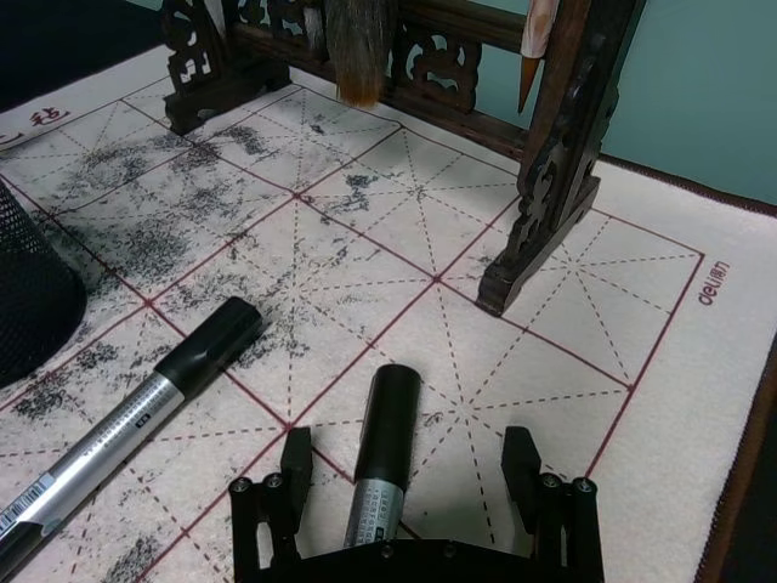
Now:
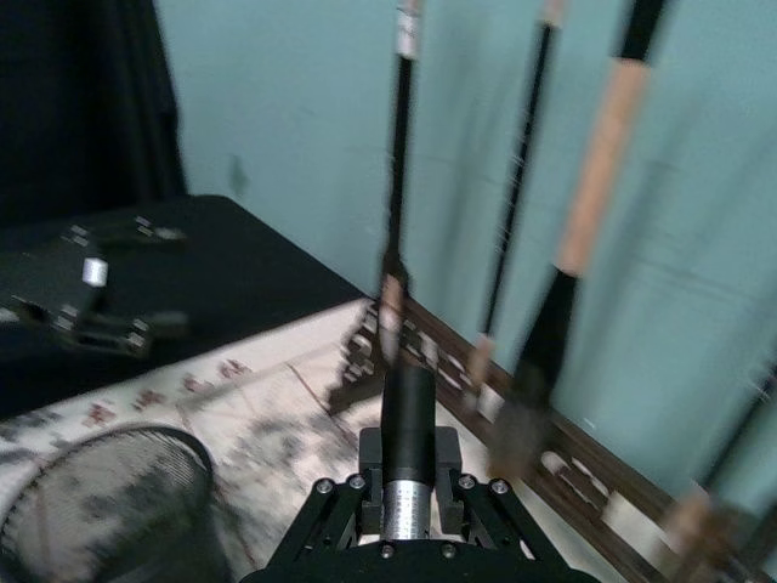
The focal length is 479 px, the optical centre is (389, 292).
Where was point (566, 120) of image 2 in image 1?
out of view
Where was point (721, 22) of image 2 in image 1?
out of view
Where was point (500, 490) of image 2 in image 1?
on the gripper
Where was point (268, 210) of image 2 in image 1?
out of view
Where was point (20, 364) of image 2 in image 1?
out of view
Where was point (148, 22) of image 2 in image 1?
out of view
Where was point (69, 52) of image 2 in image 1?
out of view
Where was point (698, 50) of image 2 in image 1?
out of view
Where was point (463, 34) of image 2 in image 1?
out of view
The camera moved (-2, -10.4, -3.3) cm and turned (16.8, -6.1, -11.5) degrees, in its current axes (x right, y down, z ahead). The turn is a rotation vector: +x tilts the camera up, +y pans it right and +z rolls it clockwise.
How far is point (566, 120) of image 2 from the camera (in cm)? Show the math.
Match in image 1: out of view, so can't triangulate
Depth ≈ 32.4 cm
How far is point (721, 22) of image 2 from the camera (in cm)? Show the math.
Match in image 1: out of view, so can't triangulate
Depth ≈ 24.7 cm
